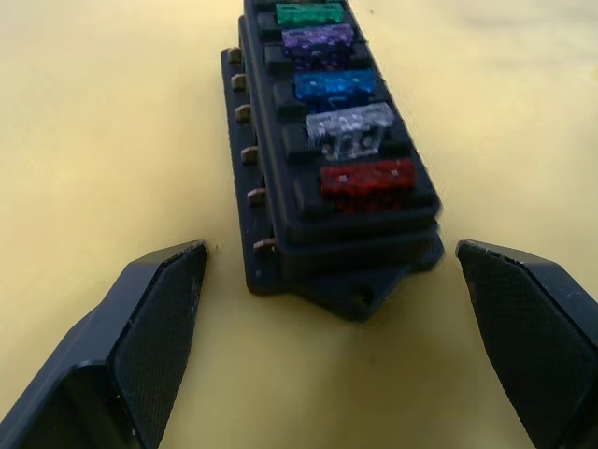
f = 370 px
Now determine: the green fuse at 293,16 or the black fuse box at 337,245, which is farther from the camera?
green fuse
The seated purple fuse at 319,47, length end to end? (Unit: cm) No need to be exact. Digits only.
2
